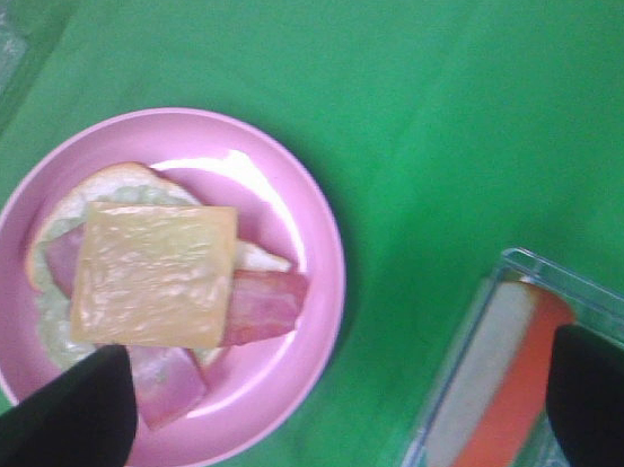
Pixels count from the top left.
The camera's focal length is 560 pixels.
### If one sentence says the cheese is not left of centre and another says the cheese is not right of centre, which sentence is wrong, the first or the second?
The first

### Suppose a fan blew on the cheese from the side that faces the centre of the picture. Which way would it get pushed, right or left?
Left

